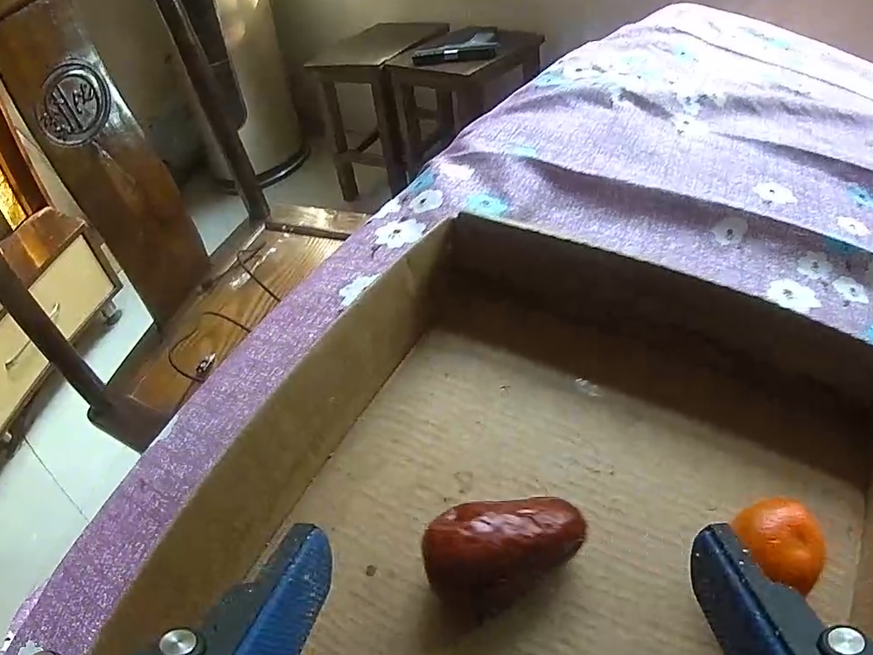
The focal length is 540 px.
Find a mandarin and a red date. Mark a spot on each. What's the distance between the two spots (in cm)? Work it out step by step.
Mandarin: pixel (780, 555), depth ≈ 13.5 cm
Red date: pixel (503, 553), depth ≈ 13.8 cm
Gap in the image plane ≈ 7.9 cm
Depth gap = 13.8 - 13.5 = 0.3 cm
Straight-line distance = sqrt(gap in the image plane^2 + depth gap^2) = sqrt(7.9^2 + 0.3^2) = 7.9 cm
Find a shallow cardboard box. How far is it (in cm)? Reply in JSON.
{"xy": [373, 354], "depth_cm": 19.8}
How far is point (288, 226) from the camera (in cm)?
70.6
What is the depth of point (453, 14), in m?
1.271
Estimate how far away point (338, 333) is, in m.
0.180
